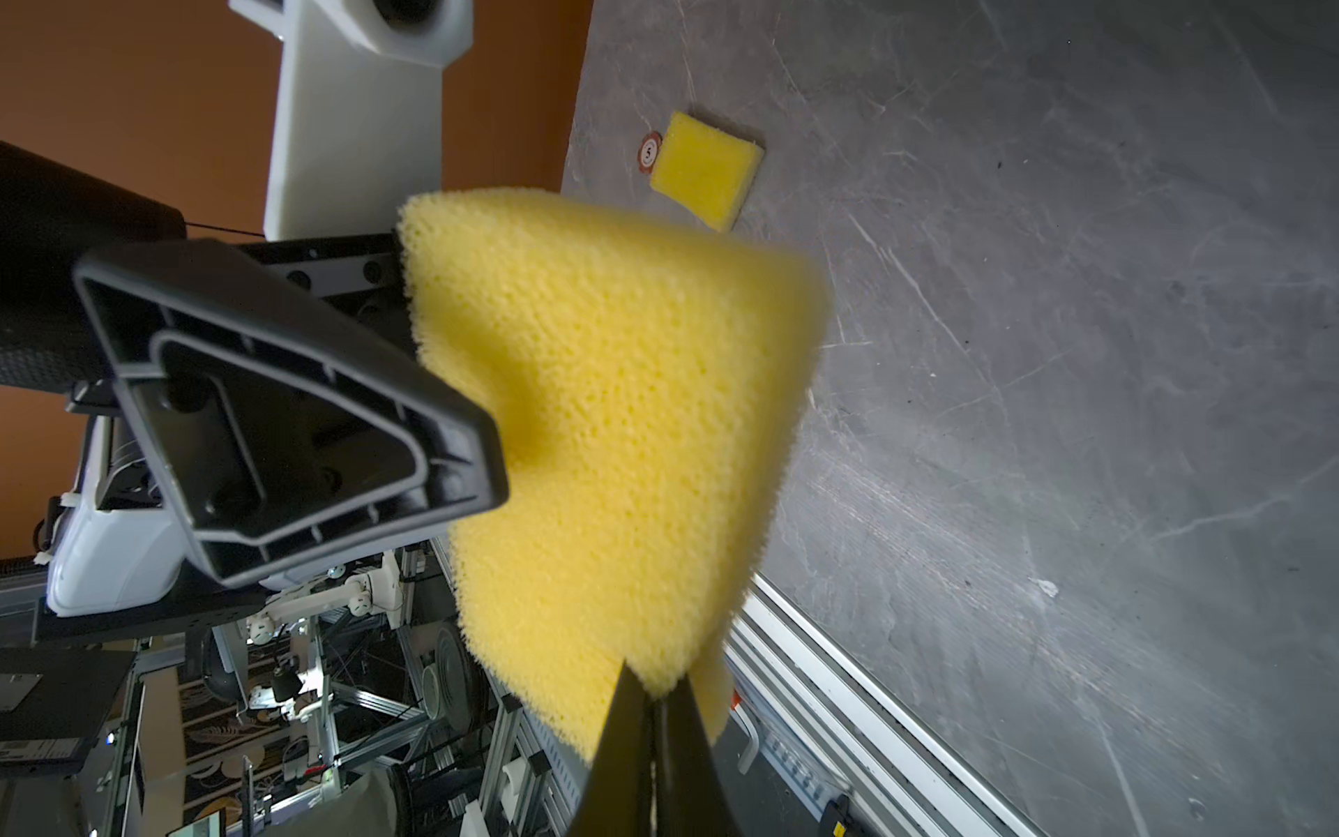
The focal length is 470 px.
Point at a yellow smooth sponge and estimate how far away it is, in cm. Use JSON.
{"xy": [630, 335], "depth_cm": 7.9}
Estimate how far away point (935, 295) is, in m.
0.305
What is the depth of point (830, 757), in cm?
36.9
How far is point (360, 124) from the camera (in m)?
0.127
